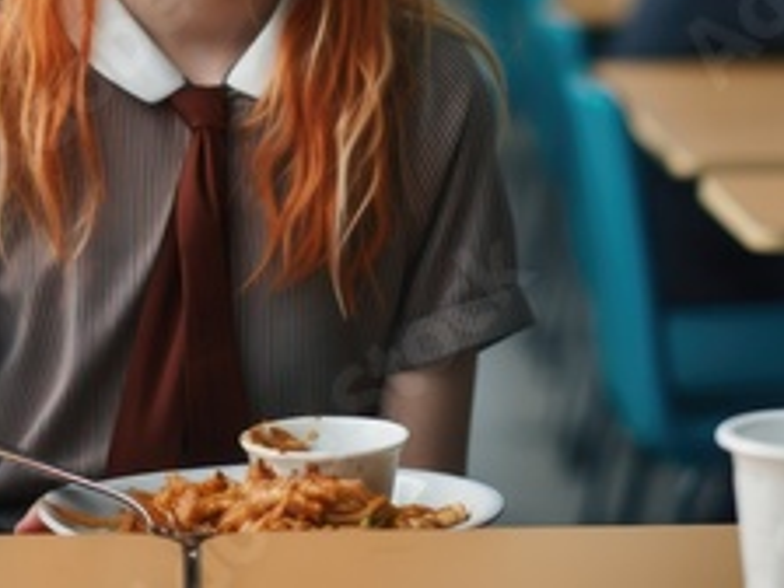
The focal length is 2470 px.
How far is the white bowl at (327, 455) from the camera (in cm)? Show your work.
Opposite edges: (241, 435), (399, 465)
Physical span ≈ 8.6 cm
Span in pixels = √((399 - 241)² + (465 - 435)²) = 161 px
Distance = focal length · physical span / span in pixels = 2470 · 8.6 / 161 = 131.9 cm
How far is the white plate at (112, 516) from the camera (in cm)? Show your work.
Opposite edges: (37, 501), (504, 498)
Physical span ≈ 25.8 cm
Span in pixels = √((504 - 37)² + (501 - 498)²) = 467 px
Distance = focal length · physical span / span in pixels = 2470 · 25.8 / 467 = 136.5 cm
